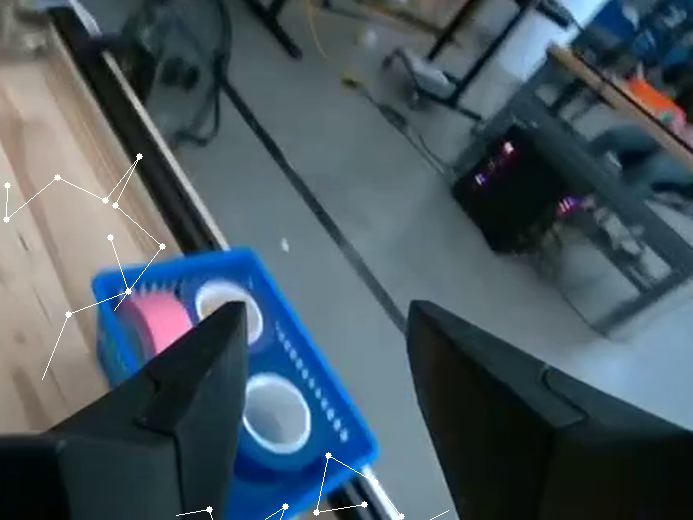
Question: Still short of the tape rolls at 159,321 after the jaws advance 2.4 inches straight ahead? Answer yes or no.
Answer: Yes.

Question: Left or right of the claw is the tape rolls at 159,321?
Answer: From what I can see, left.

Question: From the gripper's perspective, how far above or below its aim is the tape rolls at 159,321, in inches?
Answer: Moving 3.3 inches down aligns it.

